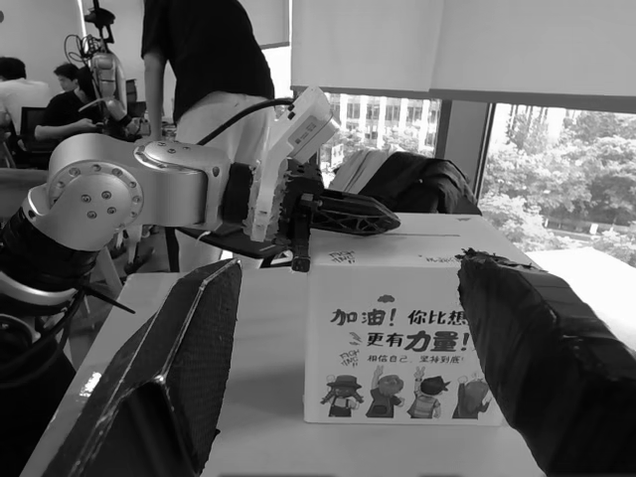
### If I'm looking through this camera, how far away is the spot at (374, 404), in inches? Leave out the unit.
11.6

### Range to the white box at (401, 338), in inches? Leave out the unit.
10.7

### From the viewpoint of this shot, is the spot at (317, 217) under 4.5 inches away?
No

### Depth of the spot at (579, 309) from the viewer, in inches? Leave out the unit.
2.7

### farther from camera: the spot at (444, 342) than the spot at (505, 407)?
Yes

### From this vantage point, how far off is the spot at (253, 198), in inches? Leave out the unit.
10.4

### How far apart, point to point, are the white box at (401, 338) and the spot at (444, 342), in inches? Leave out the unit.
1.2

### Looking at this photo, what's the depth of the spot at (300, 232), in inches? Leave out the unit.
10.7

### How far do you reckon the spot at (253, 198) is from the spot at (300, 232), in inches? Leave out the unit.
1.5

